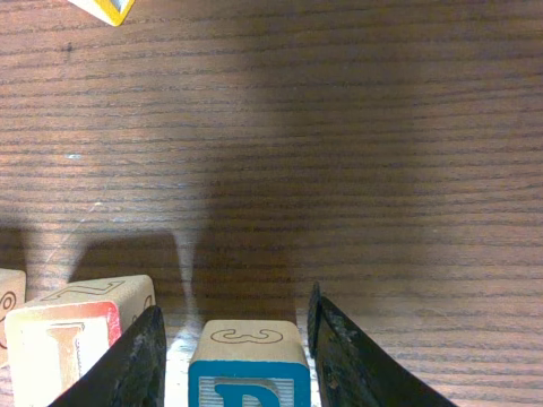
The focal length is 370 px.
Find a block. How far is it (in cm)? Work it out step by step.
Position in the image: (249, 366)
Endpoints: (191, 363), (307, 363)
Apparent span = 307 − 191 = 116 px
Actual span ≈ 2.7 cm
Depth = focal length × actual span ÷ apparent span = 370 × 2.7 ÷ 116 = 8.6 cm
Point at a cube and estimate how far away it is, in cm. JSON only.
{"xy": [68, 326], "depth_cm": 9.1}
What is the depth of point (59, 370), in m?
0.091
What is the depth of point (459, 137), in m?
0.111
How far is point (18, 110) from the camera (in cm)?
12.3
